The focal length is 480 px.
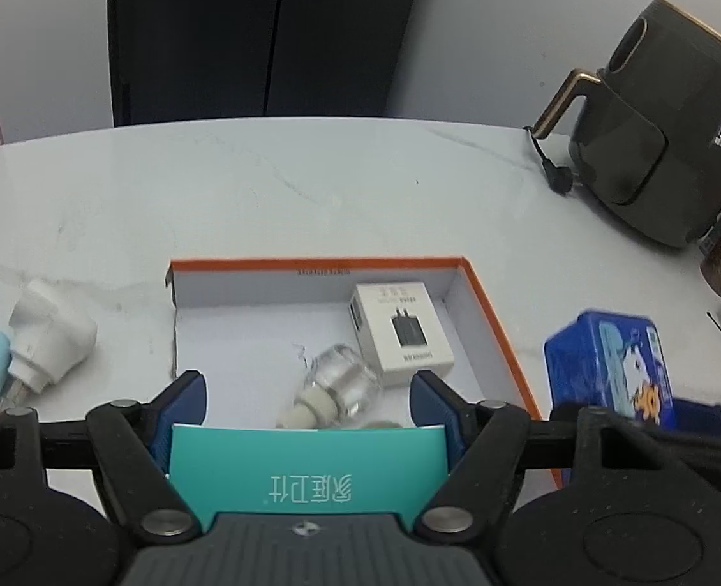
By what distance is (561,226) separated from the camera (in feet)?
1.809

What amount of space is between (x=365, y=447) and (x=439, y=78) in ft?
4.569

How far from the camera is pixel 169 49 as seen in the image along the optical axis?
3.550 ft

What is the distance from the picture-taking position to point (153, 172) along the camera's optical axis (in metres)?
0.444

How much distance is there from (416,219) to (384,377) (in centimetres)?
20.9

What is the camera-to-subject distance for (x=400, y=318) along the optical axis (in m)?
0.353

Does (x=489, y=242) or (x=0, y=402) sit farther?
(x=489, y=242)

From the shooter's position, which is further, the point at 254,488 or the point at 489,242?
the point at 489,242

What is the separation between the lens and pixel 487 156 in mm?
622

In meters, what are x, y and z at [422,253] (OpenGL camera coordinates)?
(0.059, 0.037, -0.455)

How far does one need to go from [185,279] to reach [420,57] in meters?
1.305

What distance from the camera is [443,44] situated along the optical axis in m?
1.248

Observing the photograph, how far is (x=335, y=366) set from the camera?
311 millimetres

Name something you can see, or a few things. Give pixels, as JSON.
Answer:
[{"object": "orange-rimmed tray", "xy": [497, 321]}]

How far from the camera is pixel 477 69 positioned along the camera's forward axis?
115.4 centimetres

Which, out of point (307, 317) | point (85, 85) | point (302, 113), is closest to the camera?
point (307, 317)

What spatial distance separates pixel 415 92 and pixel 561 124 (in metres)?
0.729

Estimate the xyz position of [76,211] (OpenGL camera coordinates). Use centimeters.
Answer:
(-26.4, 7.5, -38.5)
